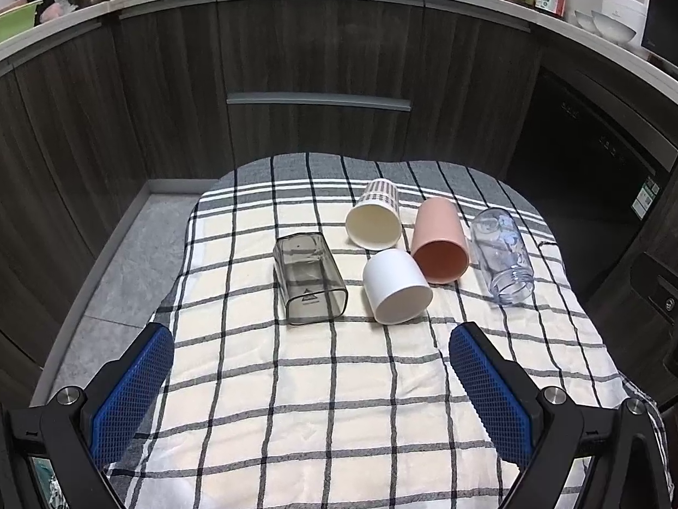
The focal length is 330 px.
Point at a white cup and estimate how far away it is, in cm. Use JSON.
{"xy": [398, 292], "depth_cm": 32.2}
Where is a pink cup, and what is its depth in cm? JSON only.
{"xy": [440, 247], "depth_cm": 39.4}
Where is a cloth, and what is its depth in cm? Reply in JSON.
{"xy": [322, 444], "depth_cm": 26.3}
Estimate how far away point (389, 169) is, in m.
0.59
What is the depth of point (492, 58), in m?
0.82
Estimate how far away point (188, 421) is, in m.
0.27
